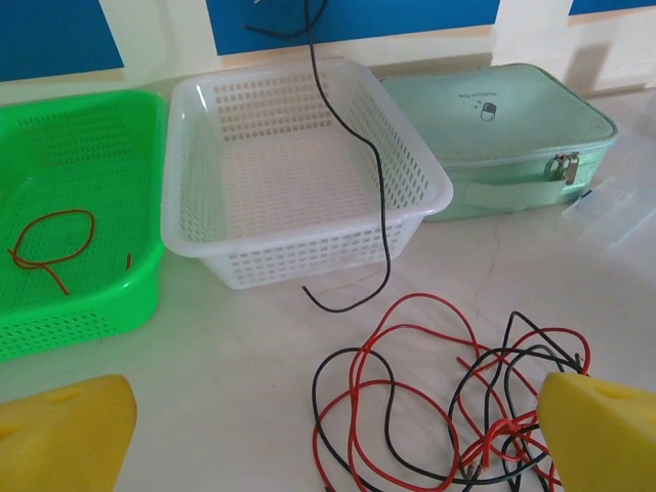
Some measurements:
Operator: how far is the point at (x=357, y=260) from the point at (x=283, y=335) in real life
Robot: 10.8 cm
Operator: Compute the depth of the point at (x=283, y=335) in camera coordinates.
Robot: 38.7 cm
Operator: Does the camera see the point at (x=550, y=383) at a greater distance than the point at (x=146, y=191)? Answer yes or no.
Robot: no
